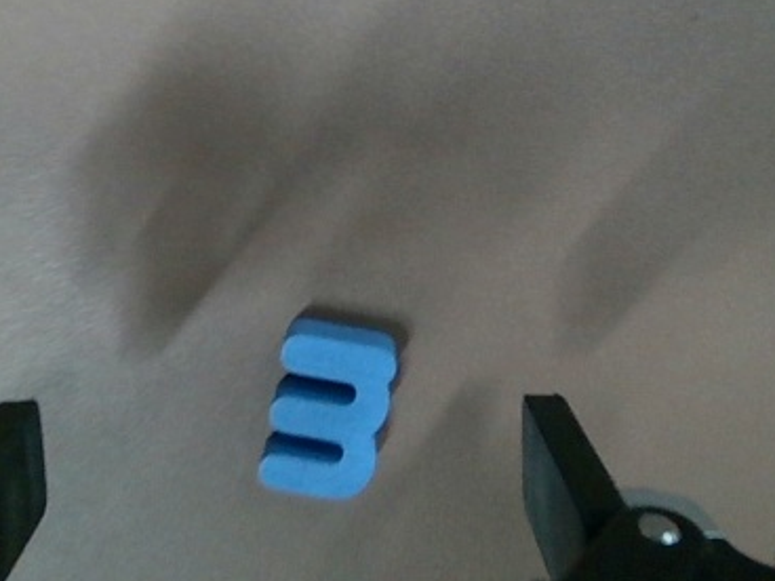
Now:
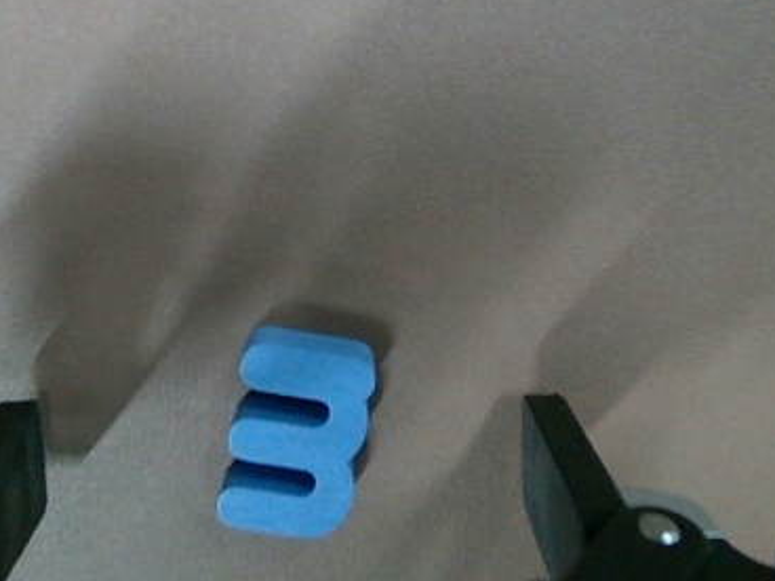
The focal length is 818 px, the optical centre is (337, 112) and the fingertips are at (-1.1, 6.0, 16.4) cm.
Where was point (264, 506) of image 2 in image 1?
[298, 471]
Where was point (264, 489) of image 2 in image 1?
[298, 457]
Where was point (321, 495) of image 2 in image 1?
[347, 464]
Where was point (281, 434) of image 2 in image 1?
[314, 411]
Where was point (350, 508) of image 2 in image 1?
[372, 475]
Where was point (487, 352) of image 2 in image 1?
[495, 343]
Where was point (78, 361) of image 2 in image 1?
[138, 334]
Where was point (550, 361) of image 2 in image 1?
[551, 351]
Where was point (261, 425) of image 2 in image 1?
[298, 403]
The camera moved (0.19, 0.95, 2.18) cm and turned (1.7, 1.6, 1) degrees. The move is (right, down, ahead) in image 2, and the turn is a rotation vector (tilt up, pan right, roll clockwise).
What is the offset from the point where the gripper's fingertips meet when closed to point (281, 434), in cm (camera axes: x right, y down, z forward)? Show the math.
Same point in image 1: (314, 411)
Lens distortion: small, but the shift is too small to rely on once the turn is undone
Estimated depth ≈ 14.6 cm
Right of the camera = (x − centre x) × depth ÷ focal length = (281 − 337) × 14.6 ÷ 818 = -1.0 cm
Down from the camera = (y − centre y) × depth ÷ focal length = (434 − 112) × 14.6 ÷ 818 = 5.7 cm
Offset = (right, down, depth) − fingertips = (-1.0, 5.7, 14.6) − (-1.1, 6.0, 16.4) = (0.1, -0.3, -1.8) cm
Would the fingertips close on that exact spot? yes
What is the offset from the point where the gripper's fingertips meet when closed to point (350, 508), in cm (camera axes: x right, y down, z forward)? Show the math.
Same point in image 1: (372, 475)
Lens distortion: small
With the camera's turn undone = (372, 475) rotated by (-1.7, -1.6, -1) degrees = (356, 504)
Parallax in x = 356 − 350 = 6 px, too small to triangulate
Estimated depth ≈ 15.7 cm
Right of the camera = (x − centre x) × depth ÷ focal length = (350 − 337) × 15.7 ÷ 818 = 0.2 cm
Down from the camera = (y − centre y) × depth ÷ focal length = (508 − 112) × 15.7 ÷ 818 = 7.6 cm
Offset = (right, down, depth) − fingertips = (0.2, 7.6, 15.7) − (-1.1, 6.0, 16.4) = (1.3, 1.6, -0.7) cm
Would the fingertips close on that exact spot? maybe
